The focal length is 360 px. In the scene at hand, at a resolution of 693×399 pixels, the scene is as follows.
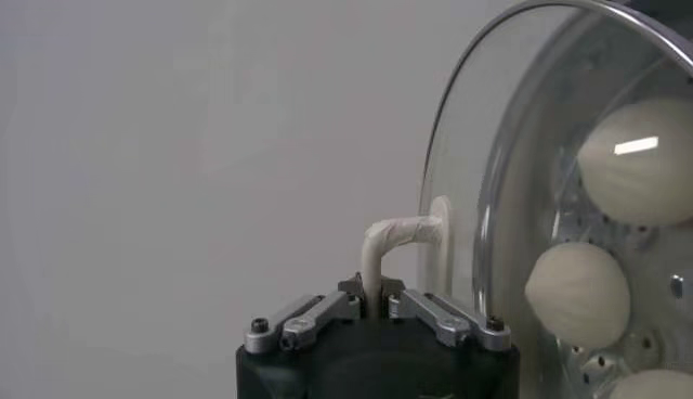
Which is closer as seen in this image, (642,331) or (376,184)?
(642,331)

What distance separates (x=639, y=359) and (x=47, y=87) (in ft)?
2.54

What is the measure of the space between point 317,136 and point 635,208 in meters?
0.41

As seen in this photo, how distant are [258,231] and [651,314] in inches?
17.13

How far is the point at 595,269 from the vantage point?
24.4 cm

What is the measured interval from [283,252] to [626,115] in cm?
41.5

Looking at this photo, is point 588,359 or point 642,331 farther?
point 588,359

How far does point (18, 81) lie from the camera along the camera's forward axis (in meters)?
0.54

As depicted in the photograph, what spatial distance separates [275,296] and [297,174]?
178 millimetres

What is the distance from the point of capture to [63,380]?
1.578 feet

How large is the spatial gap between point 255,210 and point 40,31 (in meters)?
0.45

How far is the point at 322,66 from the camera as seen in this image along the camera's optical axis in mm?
550

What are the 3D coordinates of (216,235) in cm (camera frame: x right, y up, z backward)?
(-19.1, -5.0, -51.3)

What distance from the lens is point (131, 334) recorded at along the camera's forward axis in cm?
49.1

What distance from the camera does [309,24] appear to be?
1.840ft

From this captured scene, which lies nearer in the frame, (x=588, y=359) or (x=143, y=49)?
(x=588, y=359)

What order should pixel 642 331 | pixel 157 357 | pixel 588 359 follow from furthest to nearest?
1. pixel 157 357
2. pixel 588 359
3. pixel 642 331

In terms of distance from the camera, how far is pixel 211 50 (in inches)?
21.82

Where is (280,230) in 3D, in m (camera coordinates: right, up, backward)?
(-0.097, -0.042, -0.515)

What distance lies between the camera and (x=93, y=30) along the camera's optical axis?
0.56 m

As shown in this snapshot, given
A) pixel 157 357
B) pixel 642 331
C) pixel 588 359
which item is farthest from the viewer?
pixel 157 357

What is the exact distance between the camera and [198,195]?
1.709 ft

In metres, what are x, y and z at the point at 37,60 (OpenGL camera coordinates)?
(-0.481, 0.217, -0.546)
